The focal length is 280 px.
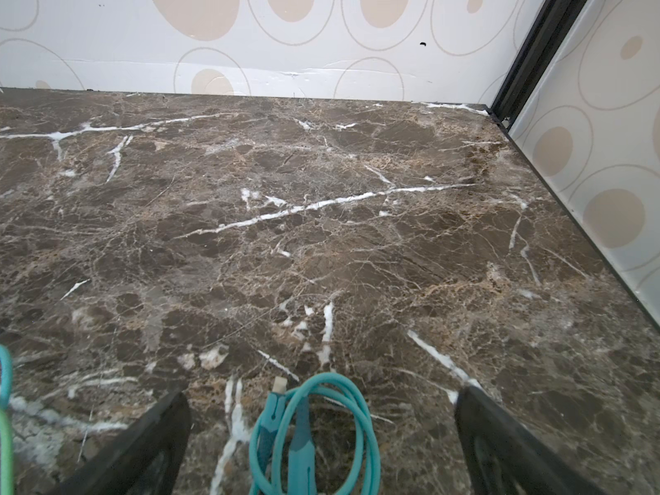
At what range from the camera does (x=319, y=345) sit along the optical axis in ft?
0.574

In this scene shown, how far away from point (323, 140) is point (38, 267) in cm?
26.3

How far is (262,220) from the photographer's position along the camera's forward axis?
9.15 inches

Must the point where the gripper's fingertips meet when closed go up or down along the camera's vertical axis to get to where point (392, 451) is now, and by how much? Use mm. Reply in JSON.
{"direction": "down", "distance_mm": 50}

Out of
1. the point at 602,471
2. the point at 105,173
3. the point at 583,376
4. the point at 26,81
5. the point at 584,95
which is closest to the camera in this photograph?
the point at 602,471

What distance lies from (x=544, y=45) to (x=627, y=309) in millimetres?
311

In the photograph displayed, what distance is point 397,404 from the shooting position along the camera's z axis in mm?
159

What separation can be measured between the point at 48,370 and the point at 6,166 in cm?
21.3

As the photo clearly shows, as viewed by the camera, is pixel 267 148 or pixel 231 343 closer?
pixel 231 343

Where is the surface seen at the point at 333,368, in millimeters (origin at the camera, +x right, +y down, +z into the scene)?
(2, 68, 168)

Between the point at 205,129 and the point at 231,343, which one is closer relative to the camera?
the point at 231,343

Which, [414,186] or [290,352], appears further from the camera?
[414,186]

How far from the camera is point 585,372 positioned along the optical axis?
7.05 inches

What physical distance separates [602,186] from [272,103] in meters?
0.385

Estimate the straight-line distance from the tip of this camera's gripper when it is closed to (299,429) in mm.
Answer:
48

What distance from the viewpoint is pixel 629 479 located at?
0.148 m

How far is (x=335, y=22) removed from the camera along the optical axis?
344 millimetres

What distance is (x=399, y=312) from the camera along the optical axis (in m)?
0.193

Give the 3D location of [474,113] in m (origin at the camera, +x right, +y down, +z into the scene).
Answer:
(0.190, -0.165, 0.371)

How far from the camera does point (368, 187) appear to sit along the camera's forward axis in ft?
0.878

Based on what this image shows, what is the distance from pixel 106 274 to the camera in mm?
191

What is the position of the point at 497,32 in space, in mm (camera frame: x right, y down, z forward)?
(216, -258, 361)

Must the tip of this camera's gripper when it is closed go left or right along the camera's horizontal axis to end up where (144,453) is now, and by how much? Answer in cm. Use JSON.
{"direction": "left", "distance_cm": 4.7}

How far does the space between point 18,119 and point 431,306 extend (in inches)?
17.67

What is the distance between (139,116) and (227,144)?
0.117 m

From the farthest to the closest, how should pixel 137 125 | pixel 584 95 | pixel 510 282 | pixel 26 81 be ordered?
pixel 26 81 > pixel 584 95 > pixel 137 125 > pixel 510 282

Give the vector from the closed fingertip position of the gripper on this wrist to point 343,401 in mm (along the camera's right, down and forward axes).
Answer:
(9, 23, 47)
